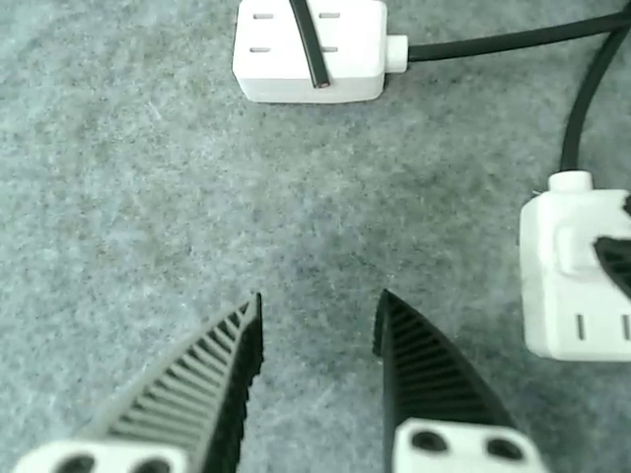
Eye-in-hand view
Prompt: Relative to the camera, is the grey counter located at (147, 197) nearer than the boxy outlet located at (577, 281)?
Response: No

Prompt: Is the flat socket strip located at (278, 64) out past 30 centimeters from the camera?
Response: No

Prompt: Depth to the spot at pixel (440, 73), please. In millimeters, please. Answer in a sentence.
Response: The camera sees the spot at pixel (440, 73) at a depth of 162 millimeters.

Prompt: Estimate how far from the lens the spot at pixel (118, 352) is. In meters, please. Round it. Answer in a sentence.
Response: The estimated depth of the spot at pixel (118, 352) from the camera is 0.16 meters.

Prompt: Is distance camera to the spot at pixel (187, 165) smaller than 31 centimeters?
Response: Yes

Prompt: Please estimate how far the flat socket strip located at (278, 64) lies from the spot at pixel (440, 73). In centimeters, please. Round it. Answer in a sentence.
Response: The flat socket strip located at (278, 64) and the spot at pixel (440, 73) sit about 6 centimeters from each other.

